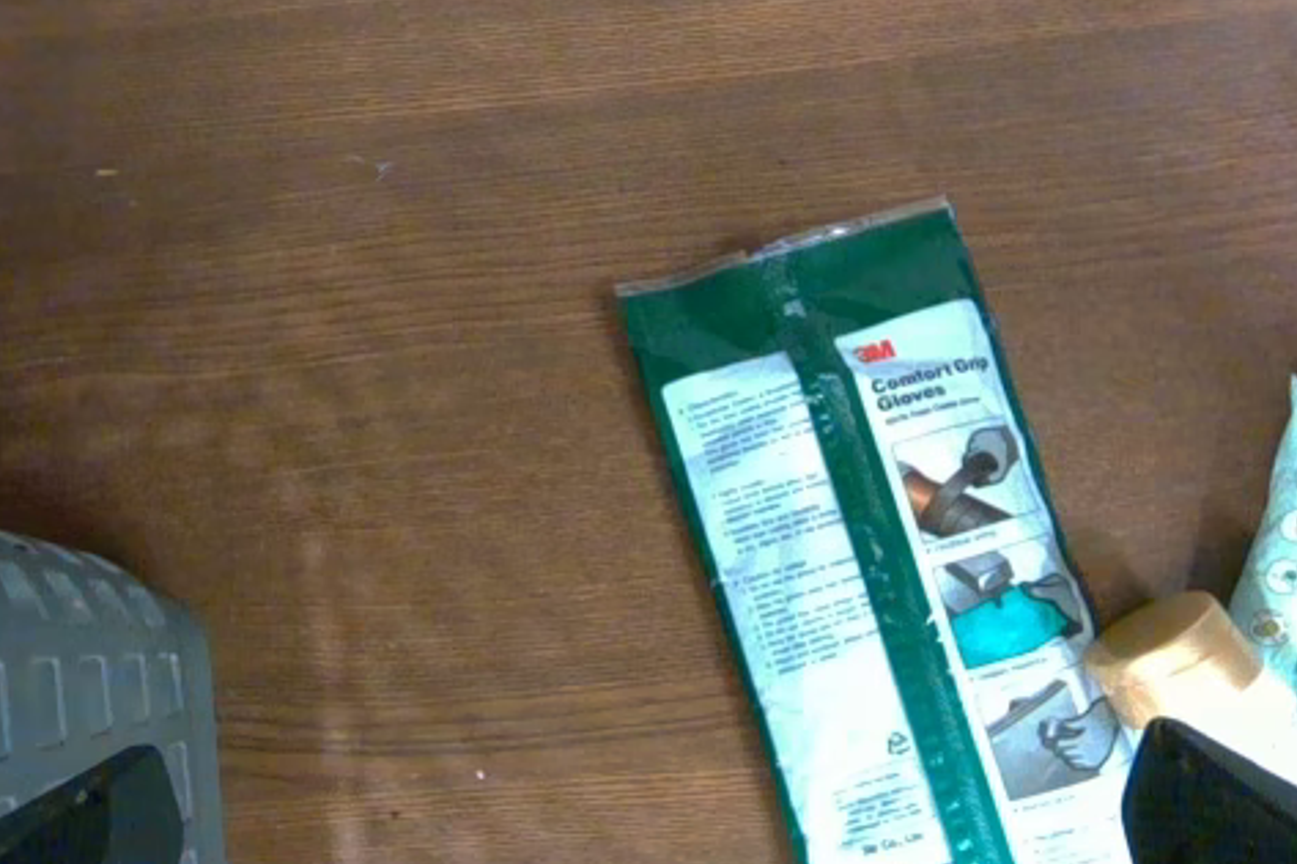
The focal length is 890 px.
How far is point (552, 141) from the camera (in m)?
0.382
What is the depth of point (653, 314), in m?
0.361
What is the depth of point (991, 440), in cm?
33.8
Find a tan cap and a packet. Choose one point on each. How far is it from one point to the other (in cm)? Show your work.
Tan cap: pixel (1172, 665), depth ≈ 29.4 cm
Packet: pixel (843, 434), depth ≈ 34.0 cm
Difference across the image ≈ 12.7 cm
Depth difference = 34.0 - 29.4 = 4.6 cm
Straight-line distance = sqrt(difference across the image^2 + depth difference^2) = sqrt(12.7^2 + 4.6^2) = 13.5 cm
